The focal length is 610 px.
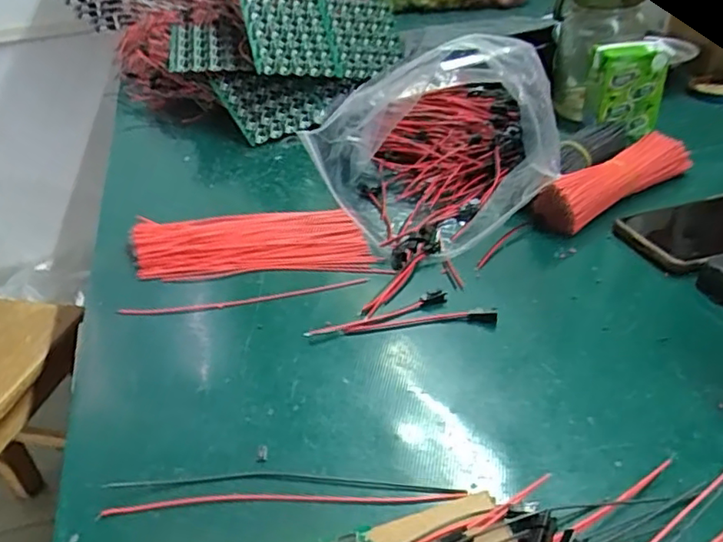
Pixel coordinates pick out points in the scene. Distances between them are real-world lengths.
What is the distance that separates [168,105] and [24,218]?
3.051 feet

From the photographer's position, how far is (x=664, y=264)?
44.4cm

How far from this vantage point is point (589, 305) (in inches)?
16.16

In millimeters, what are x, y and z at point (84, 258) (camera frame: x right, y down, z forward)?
(-692, -32, 1519)

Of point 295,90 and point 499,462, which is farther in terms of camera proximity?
point 295,90

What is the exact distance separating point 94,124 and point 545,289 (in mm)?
1217

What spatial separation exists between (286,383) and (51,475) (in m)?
1.09

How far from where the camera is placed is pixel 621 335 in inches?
15.01

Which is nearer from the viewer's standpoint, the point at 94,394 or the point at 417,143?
the point at 94,394

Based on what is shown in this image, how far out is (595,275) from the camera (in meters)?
0.44

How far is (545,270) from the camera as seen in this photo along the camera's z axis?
1.466ft

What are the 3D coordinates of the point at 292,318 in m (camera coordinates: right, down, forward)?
(-0.047, 0.032, 0.410)

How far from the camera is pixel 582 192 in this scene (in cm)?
48.5

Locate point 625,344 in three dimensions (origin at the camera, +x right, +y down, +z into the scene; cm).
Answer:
(16.3, 4.5, 37.5)

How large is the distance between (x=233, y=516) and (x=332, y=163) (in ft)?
1.02

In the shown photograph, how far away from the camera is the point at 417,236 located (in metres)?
0.48

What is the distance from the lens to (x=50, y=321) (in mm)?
777

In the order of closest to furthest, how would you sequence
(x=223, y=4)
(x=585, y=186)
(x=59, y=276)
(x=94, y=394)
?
(x=94, y=394)
(x=585, y=186)
(x=223, y=4)
(x=59, y=276)

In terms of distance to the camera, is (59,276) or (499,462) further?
(59,276)

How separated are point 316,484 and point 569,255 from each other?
27.0cm

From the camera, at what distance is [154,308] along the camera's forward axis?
423 mm

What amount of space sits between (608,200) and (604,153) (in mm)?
89

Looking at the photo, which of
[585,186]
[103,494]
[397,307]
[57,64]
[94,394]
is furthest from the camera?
[57,64]
